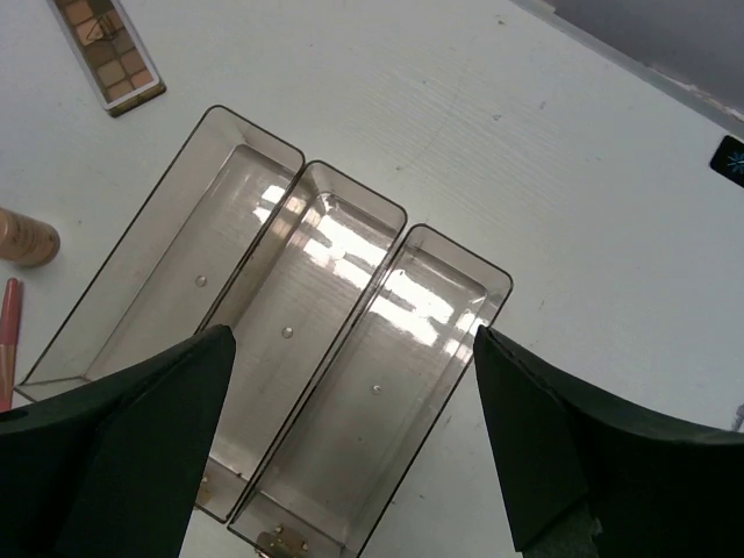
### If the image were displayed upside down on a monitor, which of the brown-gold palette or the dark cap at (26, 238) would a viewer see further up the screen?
The dark cap

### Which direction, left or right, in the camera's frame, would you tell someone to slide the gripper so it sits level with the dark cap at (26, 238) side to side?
Left

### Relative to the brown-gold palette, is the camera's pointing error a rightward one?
Yes

